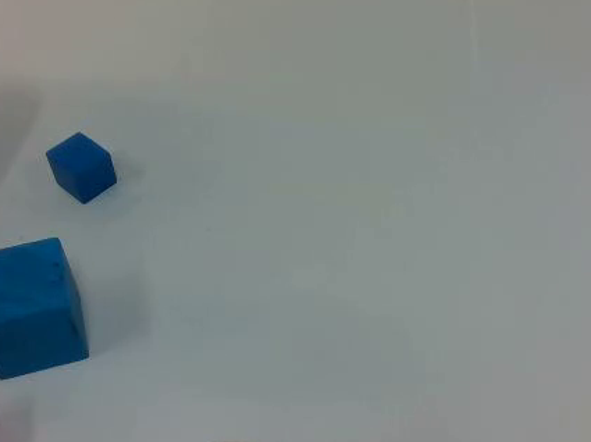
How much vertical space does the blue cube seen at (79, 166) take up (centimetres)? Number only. 3.0
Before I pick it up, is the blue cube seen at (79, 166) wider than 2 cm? Yes
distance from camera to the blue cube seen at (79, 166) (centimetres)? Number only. 52.9
